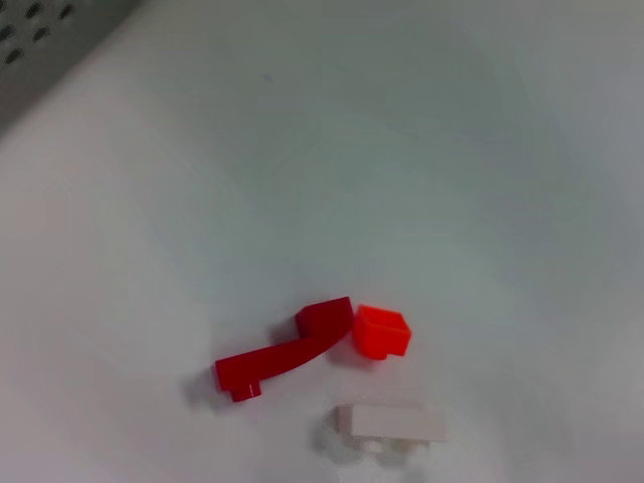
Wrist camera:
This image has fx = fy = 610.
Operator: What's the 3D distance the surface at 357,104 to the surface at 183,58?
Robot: 6.6 centimeters
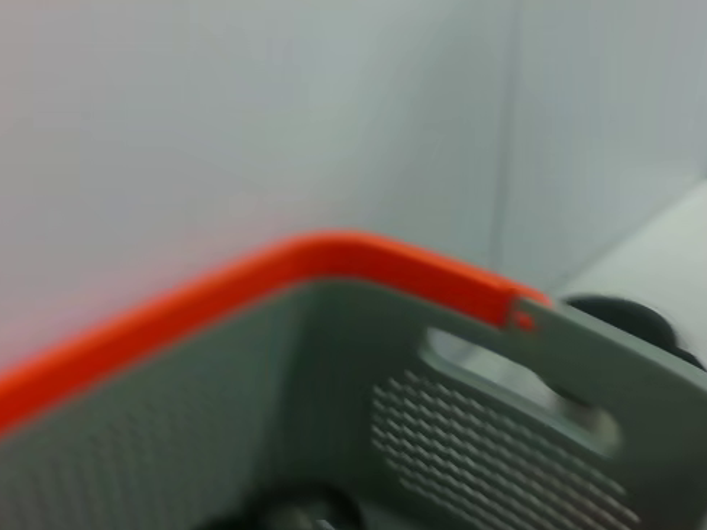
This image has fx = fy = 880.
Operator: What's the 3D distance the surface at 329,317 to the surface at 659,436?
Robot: 17.9 centimeters
